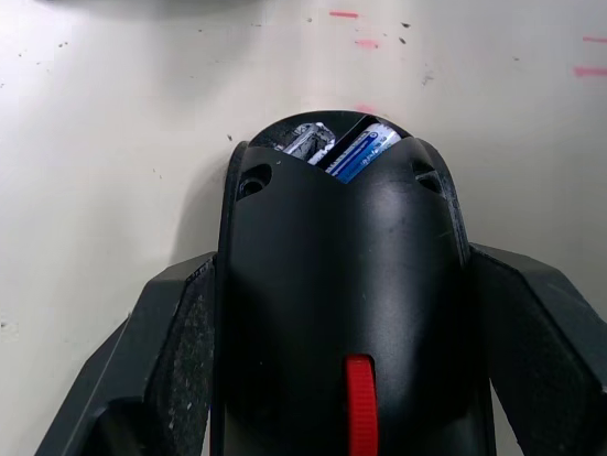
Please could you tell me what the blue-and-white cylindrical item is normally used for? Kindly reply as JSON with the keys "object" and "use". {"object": "battery", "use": "supplying electrical power to a device"}
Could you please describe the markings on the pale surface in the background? The pale surface has a few short red or pink streaks and scattered small dark specks.
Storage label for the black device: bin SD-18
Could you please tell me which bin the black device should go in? Bin SD-18
Could you check if the spot at pixel (145, 254) is closer to the camera than 3.1in? (Y/N) N.
Does the spot at pixel (206, 56) sit beyond the 3in mark from the camera? (Y/N) Y.
Can you tell how far the spot at pixel (450, 261) is from the camera? Answer in a sentence. The spot at pixel (450, 261) sits about 3.6in away.
depth of the battery at (357, 151)
Tell me briefly. Roughly 4.1in.
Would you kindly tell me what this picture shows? A black, rounded device that looks like a computer mouse, with a red part on it and a blue-and-white battery showing through a notch at one end, sits between two dark gripper fingers over a pale surface.
